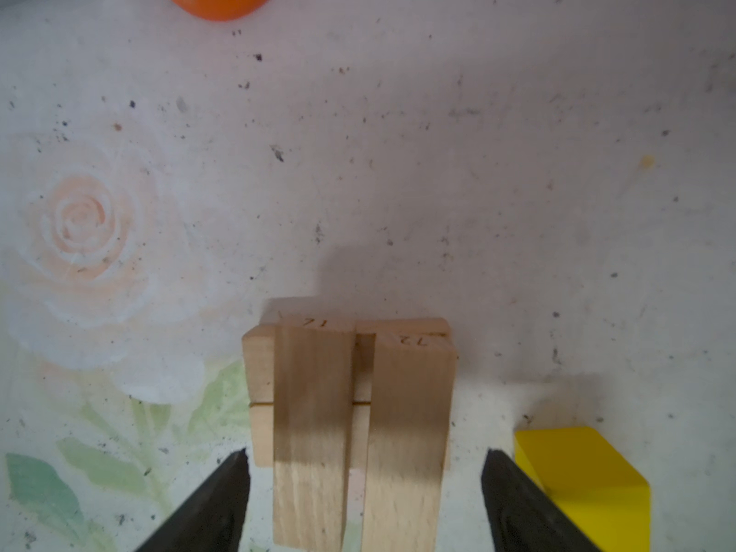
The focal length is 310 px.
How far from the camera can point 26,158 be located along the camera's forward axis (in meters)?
0.125

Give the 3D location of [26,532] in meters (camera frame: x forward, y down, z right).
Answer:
(0.151, 0.124, -0.176)

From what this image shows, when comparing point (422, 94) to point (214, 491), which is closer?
point (214, 491)

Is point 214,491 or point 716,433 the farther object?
point 716,433

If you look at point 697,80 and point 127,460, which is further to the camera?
point 127,460

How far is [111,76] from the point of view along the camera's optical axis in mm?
118

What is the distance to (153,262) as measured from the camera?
0.126 meters

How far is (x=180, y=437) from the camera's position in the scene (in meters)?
0.135

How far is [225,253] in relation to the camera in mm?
122

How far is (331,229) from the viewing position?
0.386 feet

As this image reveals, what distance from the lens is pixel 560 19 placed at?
0.103 meters

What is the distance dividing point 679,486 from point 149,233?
9.05 inches

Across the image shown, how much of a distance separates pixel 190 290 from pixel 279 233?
0.044 meters

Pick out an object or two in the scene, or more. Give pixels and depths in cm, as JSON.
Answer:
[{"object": "yellow cube", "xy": [588, 477], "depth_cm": 9.5}]

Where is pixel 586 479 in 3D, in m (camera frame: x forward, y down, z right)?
(0.094, 0.060, 0.069)

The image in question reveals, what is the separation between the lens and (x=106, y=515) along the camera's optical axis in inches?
5.69

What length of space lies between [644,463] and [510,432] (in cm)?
5.2

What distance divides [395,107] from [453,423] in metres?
0.114
